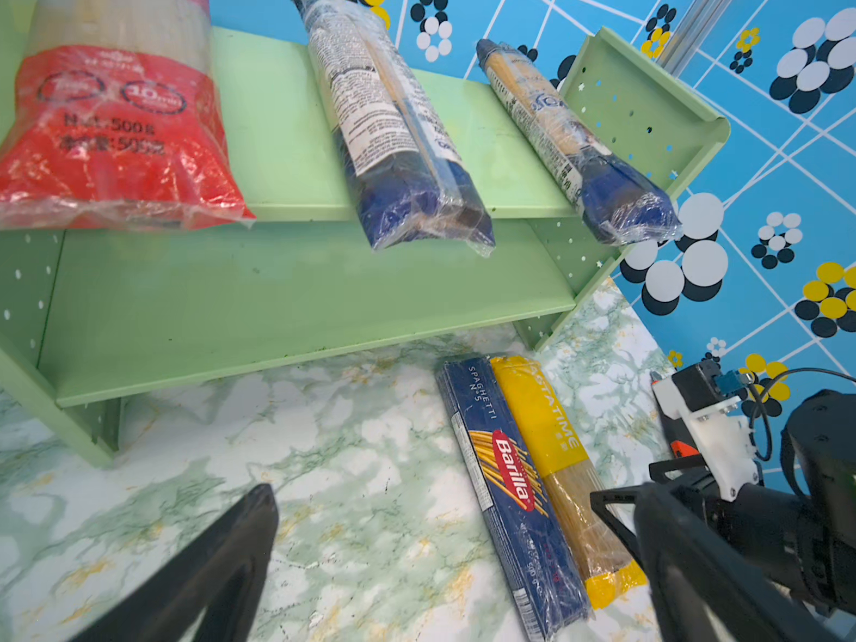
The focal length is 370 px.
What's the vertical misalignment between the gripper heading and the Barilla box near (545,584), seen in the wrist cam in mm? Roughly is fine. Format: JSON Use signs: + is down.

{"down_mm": 291}

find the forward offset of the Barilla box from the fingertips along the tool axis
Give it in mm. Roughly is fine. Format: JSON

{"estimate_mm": 127}

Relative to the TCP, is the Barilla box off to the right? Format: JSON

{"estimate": true}

